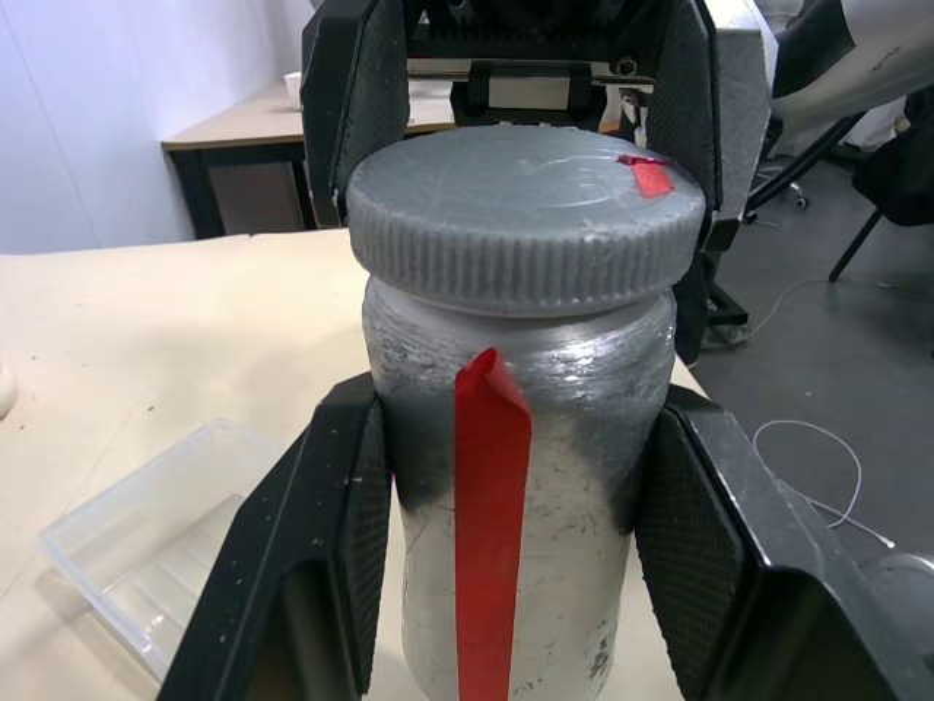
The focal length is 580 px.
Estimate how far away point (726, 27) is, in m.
0.082
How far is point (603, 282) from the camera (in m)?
0.062
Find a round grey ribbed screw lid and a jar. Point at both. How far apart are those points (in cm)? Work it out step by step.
Round grey ribbed screw lid: pixel (488, 219), depth ≈ 6.3 cm
Jar: pixel (511, 240), depth ≈ 6.0 cm
Offset across the image ≈ 0.4 cm
Depth offset = 6.3 - 6.0 = 0.3 cm
Total distance = sqrt(offset across the image^2 + depth offset^2) = sqrt(0.4^2 + 0.3^2) = 0.5 cm
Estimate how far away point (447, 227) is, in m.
0.062
